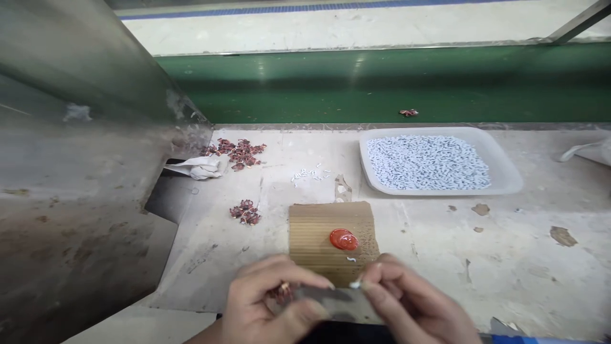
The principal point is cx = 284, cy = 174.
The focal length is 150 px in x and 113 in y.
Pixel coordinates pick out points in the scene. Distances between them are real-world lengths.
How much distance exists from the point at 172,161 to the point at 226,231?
0.590 feet

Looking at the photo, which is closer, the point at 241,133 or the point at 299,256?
the point at 299,256

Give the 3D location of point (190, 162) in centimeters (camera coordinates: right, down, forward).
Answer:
(-15.9, -2.7, 25.6)

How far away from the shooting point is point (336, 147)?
1.052ft

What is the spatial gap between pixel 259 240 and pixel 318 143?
10.69 inches

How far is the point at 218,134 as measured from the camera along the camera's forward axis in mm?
350

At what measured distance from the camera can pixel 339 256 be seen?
0.758 ft

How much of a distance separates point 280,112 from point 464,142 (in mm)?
1515

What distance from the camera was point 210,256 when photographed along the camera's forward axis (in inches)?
9.57

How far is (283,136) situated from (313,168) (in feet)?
0.396

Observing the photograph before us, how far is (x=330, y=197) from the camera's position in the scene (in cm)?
27.4

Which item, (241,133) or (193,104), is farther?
(241,133)

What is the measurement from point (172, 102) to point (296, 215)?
1.011ft

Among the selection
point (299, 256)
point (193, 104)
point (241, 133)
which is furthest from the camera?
point (241, 133)

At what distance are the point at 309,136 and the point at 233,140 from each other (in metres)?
0.168

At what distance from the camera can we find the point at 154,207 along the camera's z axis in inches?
11.28

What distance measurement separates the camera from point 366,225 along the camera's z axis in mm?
249

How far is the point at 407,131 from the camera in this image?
0.276m

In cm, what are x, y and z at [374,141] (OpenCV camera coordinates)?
(16.6, -8.0, 27.7)

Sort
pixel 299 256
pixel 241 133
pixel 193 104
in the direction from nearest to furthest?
pixel 299 256
pixel 193 104
pixel 241 133

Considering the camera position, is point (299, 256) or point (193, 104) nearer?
point (299, 256)

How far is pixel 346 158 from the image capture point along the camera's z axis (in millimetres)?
310

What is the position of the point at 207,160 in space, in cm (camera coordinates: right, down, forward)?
(-14.6, -3.4, 28.5)
